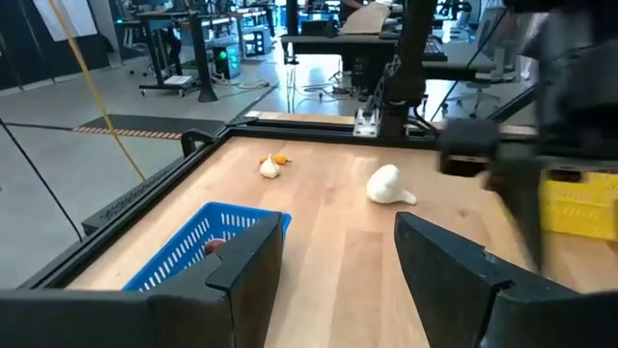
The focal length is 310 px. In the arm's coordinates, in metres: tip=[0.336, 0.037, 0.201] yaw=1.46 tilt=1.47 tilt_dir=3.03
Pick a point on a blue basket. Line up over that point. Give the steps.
Blue basket: at (222, 220)
Spot straight below the gripper: below the image
Error right in the image ~ -0.126 m
Error up in the image ~ 0.239 m
Image right, in the arm's axes = (cos(yaw), sin(yaw)) = (cos(1.46), sin(1.46)) = (0.111, 0.994)
Image up, in the arm's axes = (-sin(yaw), cos(yaw)) = (-0.994, 0.111)
Move = error right * image right + error up * image up = -0.126 * (0.111, 0.994) + 0.239 * (-0.994, 0.111) = (-0.252, -0.099) m
New position = tip + move = (0.336, 0.037) + (-0.252, -0.099) = (0.084, -0.062) m
Length of the move = sqrt((-0.252)**2 + (-0.099)**2) = 0.271 m
Already lined up (within 0.02 m)? 0.271 >= 0.02, so no
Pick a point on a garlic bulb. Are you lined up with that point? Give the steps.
Garlic bulb: at (387, 191)
Spot straight below the gripper: below the image
Error right in the image ~ 0.097 m
Error up in the image ~ 0.315 m
Image right, in the arm's axes = (cos(yaw), sin(yaw)) = (cos(1.46), sin(1.46)) = (0.111, 0.994)
Image up, in the arm's axes = (-sin(yaw), cos(yaw)) = (-0.994, 0.111)
Move = error right * image right + error up * image up = 0.097 * (0.111, 0.994) + 0.315 * (-0.994, 0.111) = (-0.302, 0.131) m
New position = tip + move = (0.336, 0.037) + (-0.302, 0.131) = (0.034, 0.168) m
Length of the move = sqrt((-0.302)**2 + 0.131**2) = 0.329 m
Lined up (within 0.02 m)? 0.329 >= 0.02, so no
